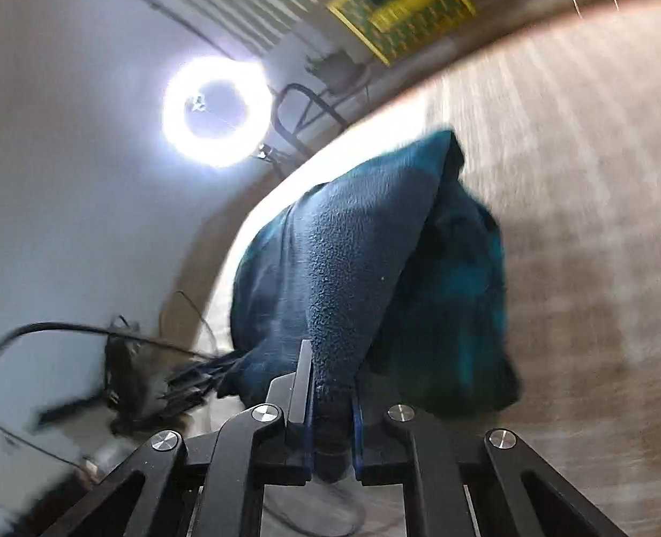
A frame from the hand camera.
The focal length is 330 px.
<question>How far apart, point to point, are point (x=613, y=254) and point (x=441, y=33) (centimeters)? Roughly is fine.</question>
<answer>Around 87 cm, point to point.</answer>
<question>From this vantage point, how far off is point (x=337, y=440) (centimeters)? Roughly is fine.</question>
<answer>About 9 cm from the camera.</answer>
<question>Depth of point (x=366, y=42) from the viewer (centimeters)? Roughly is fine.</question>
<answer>Roughly 80 cm.</answer>
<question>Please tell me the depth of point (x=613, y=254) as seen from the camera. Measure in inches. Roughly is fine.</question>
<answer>I'd say 6 in.</answer>
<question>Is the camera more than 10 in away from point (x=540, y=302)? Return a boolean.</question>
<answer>False</answer>
